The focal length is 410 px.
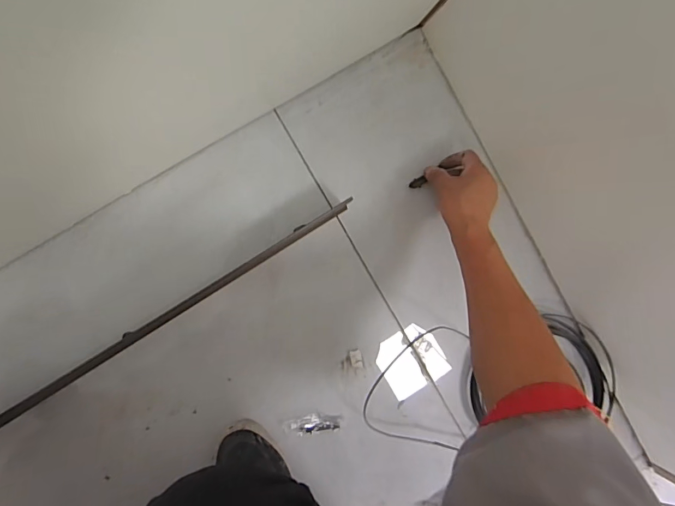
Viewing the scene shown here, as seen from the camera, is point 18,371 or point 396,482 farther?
point 396,482

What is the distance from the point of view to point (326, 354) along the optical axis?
60.9 centimetres

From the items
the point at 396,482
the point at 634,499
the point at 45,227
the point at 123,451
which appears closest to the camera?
the point at 634,499

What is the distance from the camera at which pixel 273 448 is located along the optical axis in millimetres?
575

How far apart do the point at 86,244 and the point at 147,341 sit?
151 mm

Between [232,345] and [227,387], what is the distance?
6.0 cm

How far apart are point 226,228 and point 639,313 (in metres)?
0.574

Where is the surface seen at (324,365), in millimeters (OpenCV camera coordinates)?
(-20, 165, 609)

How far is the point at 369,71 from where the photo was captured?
0.593 m

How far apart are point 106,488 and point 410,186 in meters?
0.598

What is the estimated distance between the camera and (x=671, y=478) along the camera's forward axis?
2.313 ft

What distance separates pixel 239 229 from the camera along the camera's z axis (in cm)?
56.9

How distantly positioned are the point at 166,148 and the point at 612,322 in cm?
68.2

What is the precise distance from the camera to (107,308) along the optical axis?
555 millimetres

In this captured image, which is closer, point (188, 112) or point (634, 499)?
point (634, 499)

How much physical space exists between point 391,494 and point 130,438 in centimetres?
40.3

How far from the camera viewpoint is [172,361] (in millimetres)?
561

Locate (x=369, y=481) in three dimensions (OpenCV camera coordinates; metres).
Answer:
(0.047, 0.353, 0.642)

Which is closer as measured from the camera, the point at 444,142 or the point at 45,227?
the point at 45,227

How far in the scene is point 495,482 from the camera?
0.933 feet

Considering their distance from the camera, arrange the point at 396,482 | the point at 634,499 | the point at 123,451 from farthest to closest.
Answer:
the point at 396,482, the point at 123,451, the point at 634,499

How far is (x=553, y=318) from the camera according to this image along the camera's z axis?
0.688 meters

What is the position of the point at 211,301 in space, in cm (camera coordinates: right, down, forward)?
(-17.4, 6.7, 56.3)
